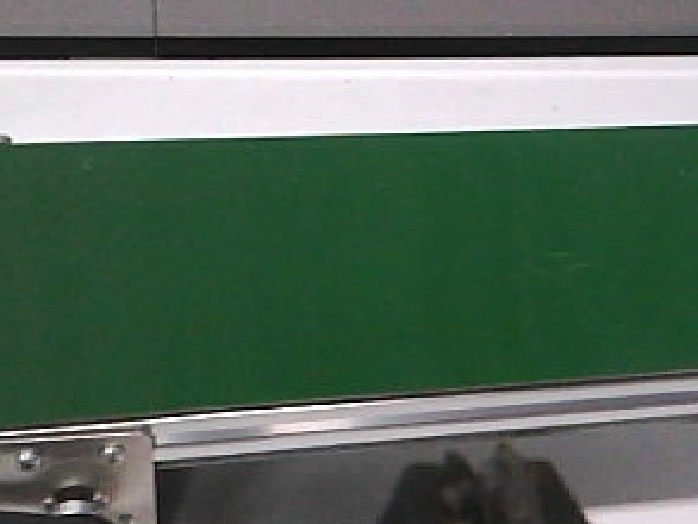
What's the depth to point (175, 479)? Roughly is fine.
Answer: 45 centimetres
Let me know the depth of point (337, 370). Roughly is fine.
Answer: 40 centimetres
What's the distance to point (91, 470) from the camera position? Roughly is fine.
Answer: 38 centimetres
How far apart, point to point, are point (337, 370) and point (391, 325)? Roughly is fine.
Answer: 3 centimetres
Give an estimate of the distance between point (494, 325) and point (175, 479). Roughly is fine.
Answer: 13 centimetres
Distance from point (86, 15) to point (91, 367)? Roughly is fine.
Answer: 31 centimetres
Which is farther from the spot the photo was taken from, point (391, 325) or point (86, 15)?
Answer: point (86, 15)
